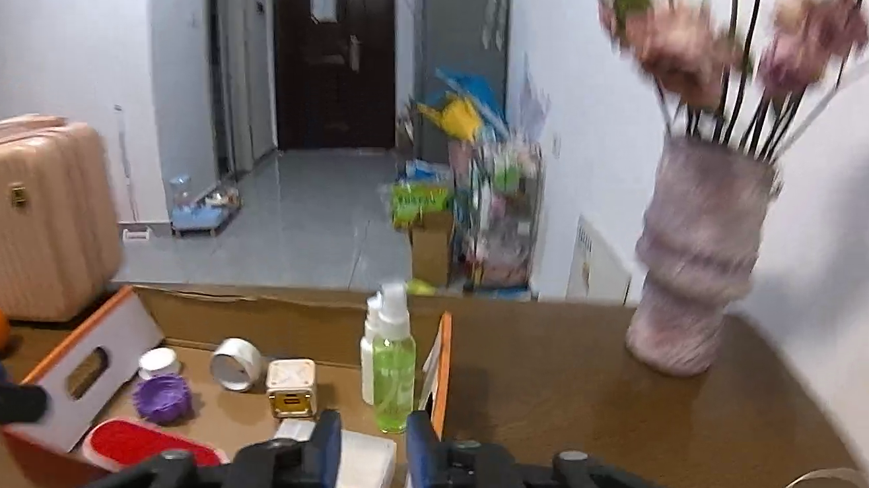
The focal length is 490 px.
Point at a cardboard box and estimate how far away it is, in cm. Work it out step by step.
Pixel: (432, 233)
Edge pixels: (411, 249), (451, 249)
Apparent span = 451 - 411 = 40 px
Physical span ≈ 17.4 cm
Depth = focal length · physical span / apparent span = 490 · 17.4 / 40 = 213.2 cm
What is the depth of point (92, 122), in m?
2.424
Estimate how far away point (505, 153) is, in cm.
181.2
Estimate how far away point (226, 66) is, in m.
3.399
